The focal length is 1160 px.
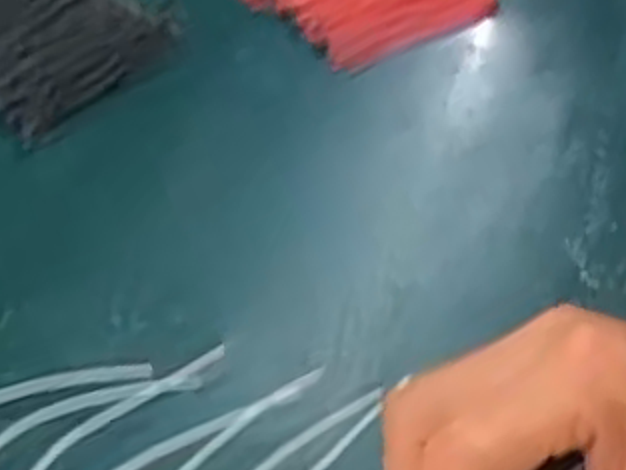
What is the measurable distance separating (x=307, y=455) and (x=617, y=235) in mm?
151

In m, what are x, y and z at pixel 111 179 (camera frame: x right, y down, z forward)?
(-0.079, -0.022, 0.474)

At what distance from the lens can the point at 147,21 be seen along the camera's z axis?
536mm

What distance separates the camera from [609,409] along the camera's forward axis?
28.3 centimetres

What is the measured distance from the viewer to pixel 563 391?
28.8cm

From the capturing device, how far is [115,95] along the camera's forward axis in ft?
1.668

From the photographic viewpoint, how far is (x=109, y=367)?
0.392m

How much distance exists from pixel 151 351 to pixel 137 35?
0.183 meters

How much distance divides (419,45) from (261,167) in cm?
9.3

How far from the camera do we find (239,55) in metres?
0.518

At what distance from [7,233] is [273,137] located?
11.4 centimetres

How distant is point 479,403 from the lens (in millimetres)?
300

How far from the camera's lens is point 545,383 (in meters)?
0.292

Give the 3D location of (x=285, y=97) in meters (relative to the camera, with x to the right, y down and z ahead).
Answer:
(-0.011, -0.058, 0.499)

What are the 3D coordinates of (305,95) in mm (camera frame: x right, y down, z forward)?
(-3, -59, 500)

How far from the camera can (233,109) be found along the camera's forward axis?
49.8cm
